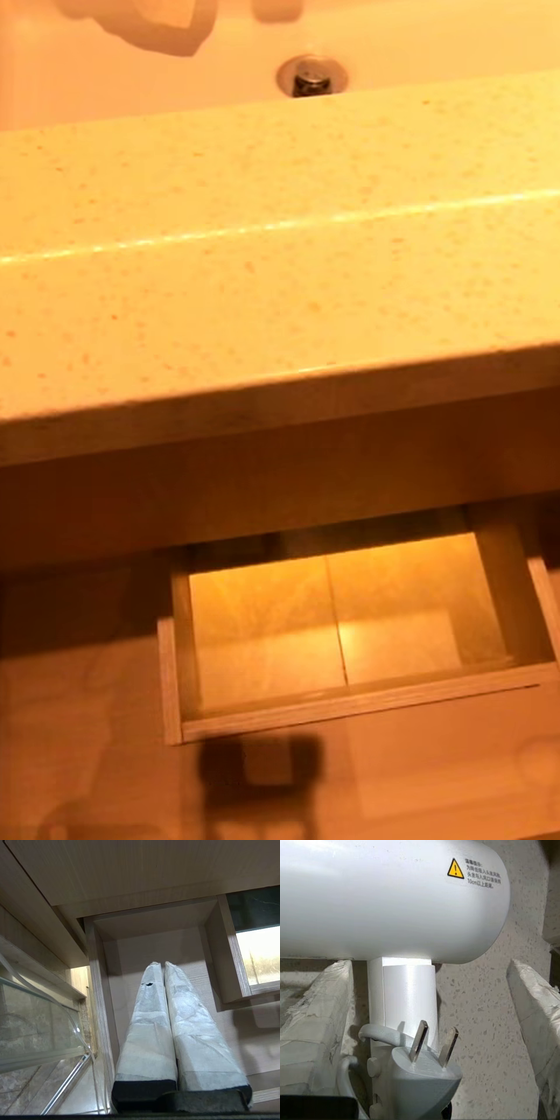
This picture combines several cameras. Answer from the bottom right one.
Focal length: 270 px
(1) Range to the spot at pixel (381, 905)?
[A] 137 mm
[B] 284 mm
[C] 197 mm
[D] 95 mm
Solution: [D] 95 mm
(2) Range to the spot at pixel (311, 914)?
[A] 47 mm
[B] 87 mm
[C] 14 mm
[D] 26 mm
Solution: [B] 87 mm
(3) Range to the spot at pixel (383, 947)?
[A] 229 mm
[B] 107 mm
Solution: [B] 107 mm
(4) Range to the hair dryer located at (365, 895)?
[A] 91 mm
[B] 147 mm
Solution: [A] 91 mm
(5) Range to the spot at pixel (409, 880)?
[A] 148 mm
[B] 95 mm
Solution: [B] 95 mm
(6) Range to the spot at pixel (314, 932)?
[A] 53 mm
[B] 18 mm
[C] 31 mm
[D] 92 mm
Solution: [D] 92 mm
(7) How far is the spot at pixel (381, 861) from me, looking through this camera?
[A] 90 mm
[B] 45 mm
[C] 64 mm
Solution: [A] 90 mm
